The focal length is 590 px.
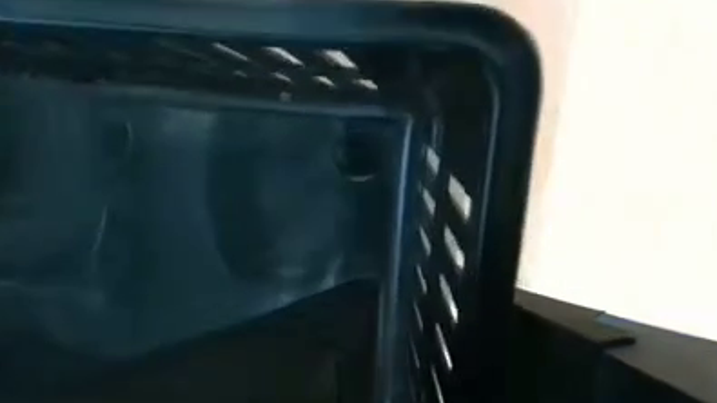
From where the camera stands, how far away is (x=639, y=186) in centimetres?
24.9

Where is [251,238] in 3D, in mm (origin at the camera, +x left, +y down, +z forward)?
(41, 14, 227)

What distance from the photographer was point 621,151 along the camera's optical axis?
0.818 ft

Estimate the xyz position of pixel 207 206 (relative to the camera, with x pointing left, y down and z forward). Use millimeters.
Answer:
(57, 2, 225)

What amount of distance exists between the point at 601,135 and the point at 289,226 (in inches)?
5.45

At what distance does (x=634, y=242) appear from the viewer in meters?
0.253

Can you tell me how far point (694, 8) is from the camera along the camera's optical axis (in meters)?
0.235

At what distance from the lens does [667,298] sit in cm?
25.4

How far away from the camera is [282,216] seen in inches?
8.75

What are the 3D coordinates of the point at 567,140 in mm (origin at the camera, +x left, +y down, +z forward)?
(-91, -26, 253)

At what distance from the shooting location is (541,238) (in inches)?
10.30

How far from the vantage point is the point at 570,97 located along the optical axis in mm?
250

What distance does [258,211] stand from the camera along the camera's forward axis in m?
0.223

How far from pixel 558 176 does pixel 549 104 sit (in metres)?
0.032
